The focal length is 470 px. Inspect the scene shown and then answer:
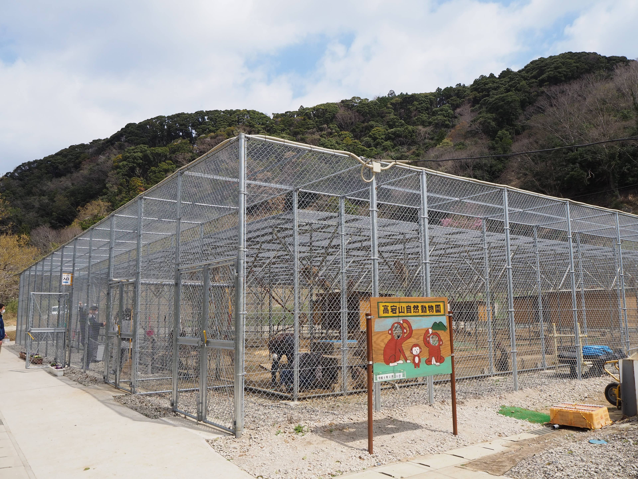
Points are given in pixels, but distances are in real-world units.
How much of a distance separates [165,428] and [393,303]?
11.1 ft

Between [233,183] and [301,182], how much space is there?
1.56m

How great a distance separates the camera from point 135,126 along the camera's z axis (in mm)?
61312

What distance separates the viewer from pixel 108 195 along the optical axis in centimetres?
4703

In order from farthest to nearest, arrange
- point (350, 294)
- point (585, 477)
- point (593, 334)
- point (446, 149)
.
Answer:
1. point (446, 149)
2. point (593, 334)
3. point (350, 294)
4. point (585, 477)

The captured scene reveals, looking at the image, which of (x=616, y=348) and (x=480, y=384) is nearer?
(x=480, y=384)

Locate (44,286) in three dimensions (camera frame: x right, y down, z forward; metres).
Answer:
(-10.81, 1.87, 18.56)

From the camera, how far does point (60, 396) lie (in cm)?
873

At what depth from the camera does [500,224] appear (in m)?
14.5

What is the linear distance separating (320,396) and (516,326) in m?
8.49

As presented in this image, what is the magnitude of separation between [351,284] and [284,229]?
11.2 ft

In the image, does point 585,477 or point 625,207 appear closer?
point 585,477

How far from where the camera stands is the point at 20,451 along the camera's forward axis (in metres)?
5.36

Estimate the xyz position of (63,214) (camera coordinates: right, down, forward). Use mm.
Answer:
(-27238, -2661, 50125)

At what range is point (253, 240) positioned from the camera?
11281 millimetres

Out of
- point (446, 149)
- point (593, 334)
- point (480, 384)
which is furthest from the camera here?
point (446, 149)

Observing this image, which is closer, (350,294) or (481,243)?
(350,294)

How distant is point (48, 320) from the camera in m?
13.8

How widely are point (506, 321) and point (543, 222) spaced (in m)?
2.67

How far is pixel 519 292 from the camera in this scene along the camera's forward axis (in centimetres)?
1490

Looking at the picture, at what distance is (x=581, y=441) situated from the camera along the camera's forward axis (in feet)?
18.1

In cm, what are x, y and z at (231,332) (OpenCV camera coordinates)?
(-112, 119, 603)

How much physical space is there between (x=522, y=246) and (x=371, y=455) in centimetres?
1117
